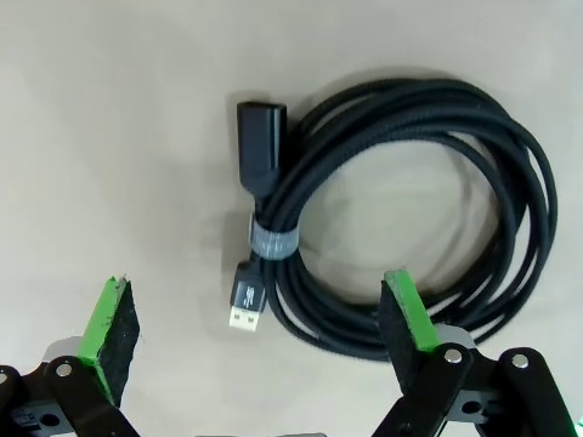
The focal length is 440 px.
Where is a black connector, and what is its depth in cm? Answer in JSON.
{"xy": [261, 119], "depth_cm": 14.7}
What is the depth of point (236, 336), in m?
0.194
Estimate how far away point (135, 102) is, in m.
0.158
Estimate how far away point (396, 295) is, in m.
0.123
